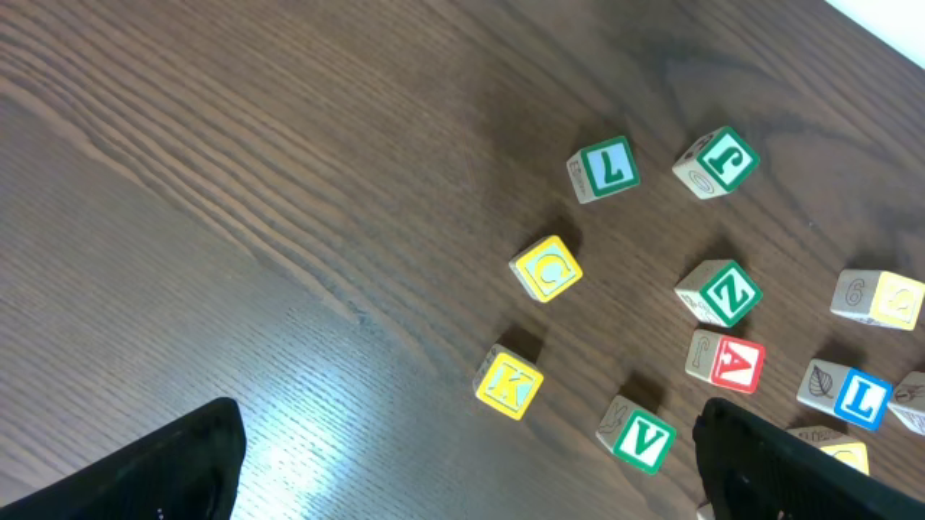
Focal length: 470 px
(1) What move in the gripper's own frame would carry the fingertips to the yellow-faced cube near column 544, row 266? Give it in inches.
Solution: Right 1.8 inches; down 2.0 inches; forward 6.8 inches
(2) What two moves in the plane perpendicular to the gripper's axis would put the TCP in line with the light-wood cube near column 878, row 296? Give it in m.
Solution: Right 0.253 metres; down 0.073 metres
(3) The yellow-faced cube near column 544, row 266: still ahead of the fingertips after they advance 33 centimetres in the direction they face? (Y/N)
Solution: N
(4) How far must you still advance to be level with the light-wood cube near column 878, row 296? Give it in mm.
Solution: 176 millimetres
